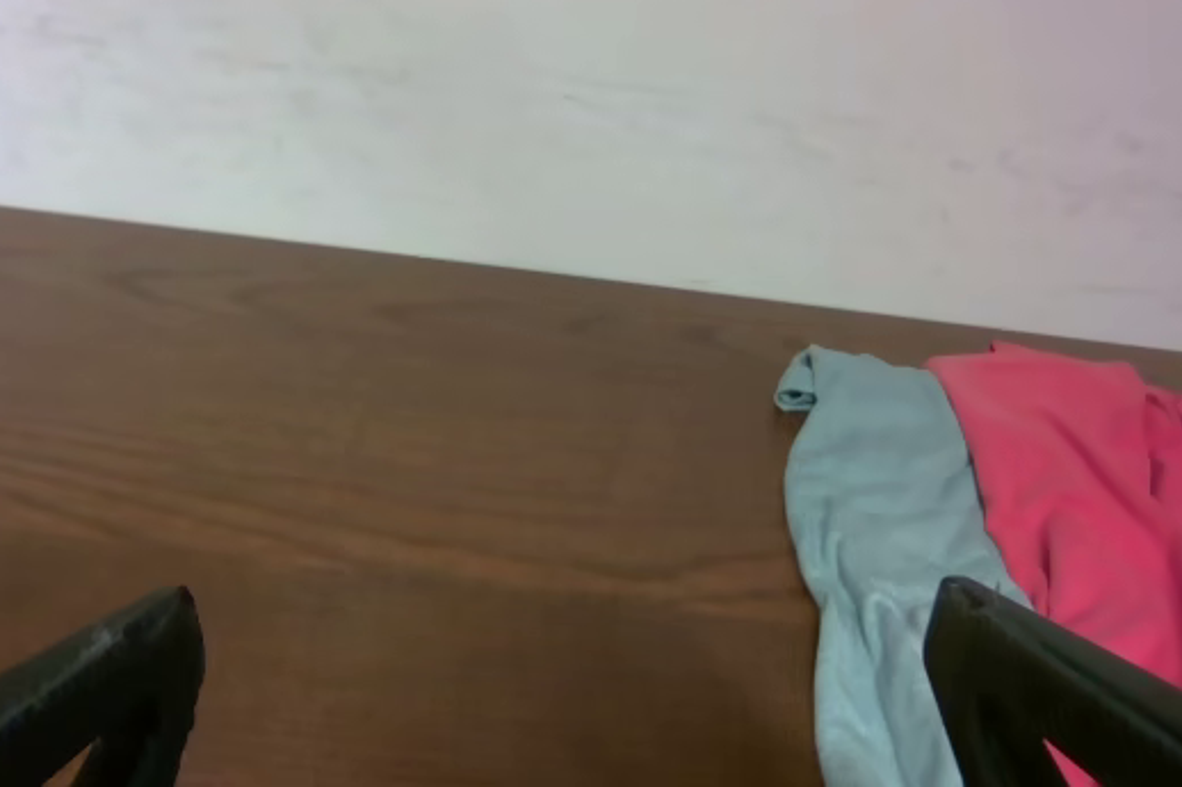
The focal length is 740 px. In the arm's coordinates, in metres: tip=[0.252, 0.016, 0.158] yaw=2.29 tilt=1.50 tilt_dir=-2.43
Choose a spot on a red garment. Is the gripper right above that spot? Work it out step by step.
Red garment: at (1128, 471)
Spot straight below the gripper: below the picture
Gap right in the picture: about 0.324 m
Gap up in the picture: about 0.262 m
Picture right, in the arm's axes = (cos(yaw), sin(yaw)) = (cos(2.29), sin(2.29)) = (-0.659, 0.752)
Picture up, in the arm's axes = (-sin(yaw), cos(yaw)) = (-0.752, -0.659)
Move = gap right * picture right + gap up * picture up = 0.324 * (-0.659, 0.752) + 0.262 * (-0.752, -0.659) = (-0.411, 0.071) m
Target = tip + move = (0.252, 0.016) + (-0.411, 0.071) = (-0.159, 0.087) m
Length of the move = sqrt((-0.411)^2 + 0.071^2) = 0.417 m
Lined up (within 0.02 m)? 0.417 >= 0.02, so no
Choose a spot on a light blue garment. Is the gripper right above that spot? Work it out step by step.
Light blue garment: at (886, 514)
Spot straight below the gripper: below the picture
Gap right in the picture: about 0.180 m
Gap up in the picture: about 0.232 m
Picture right, in the arm's axes = (cos(yaw), sin(yaw)) = (cos(2.29), sin(2.29)) = (-0.659, 0.752)
Picture up, in the arm's axes = (-sin(yaw), cos(yaw)) = (-0.752, -0.659)
Move = gap right * picture right + gap up * picture up = 0.180 * (-0.659, 0.752) + 0.232 * (-0.752, -0.659) = (-0.293, -0.018) m
Target = tip + move = (0.252, 0.016) + (-0.293, -0.018) = (-0.041, -0.002) m
Length of the move = sqrt((-0.293)^2 + (-0.018)^2) = 0.294 m
Lined up (within 0.02 m)? 0.294 >= 0.02, so no
